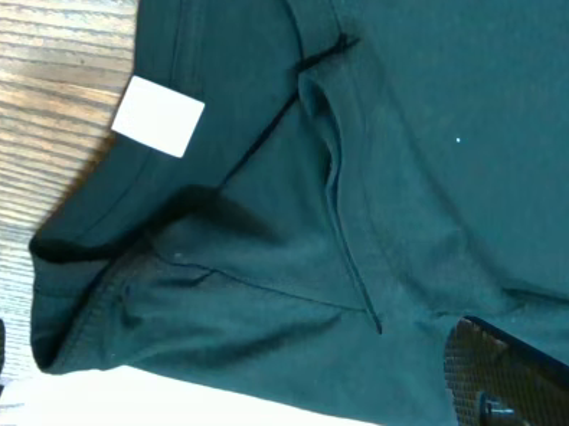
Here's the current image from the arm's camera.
the white label at (157, 117) L-R distance from jaws: Left 3 cm.
the black fabric at (425, 179) L-R distance from jaws: Right 10 cm.
the black fabric at (425, 179) forward distance from tips along the gripper's pointing direction: 14 cm.
